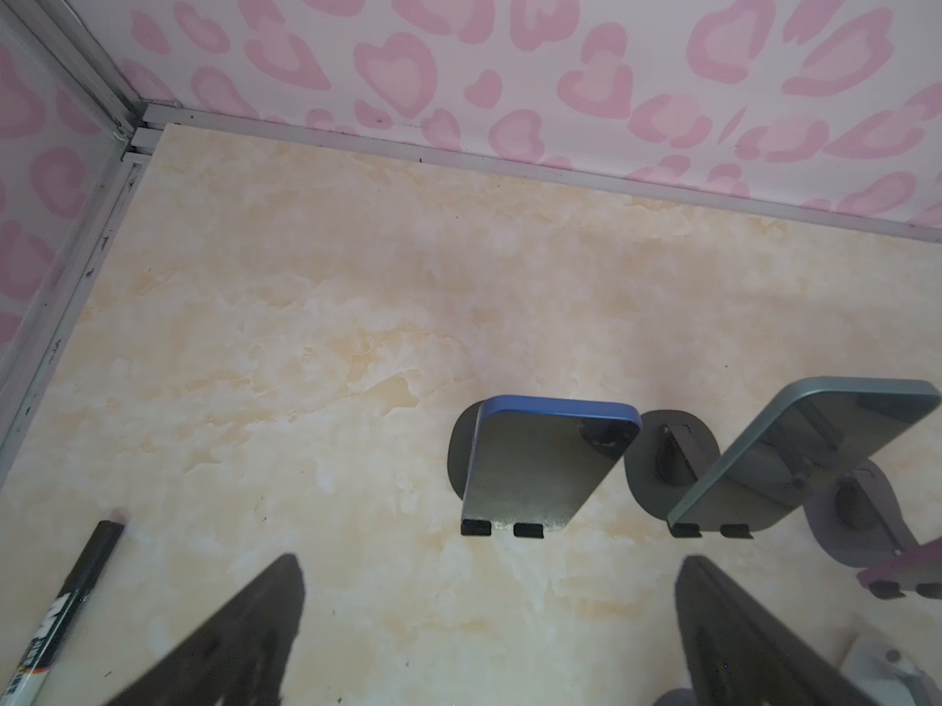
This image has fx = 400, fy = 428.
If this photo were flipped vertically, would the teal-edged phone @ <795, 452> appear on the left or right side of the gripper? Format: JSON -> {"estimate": "right"}
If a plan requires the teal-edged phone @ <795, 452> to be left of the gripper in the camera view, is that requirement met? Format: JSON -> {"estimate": "no"}
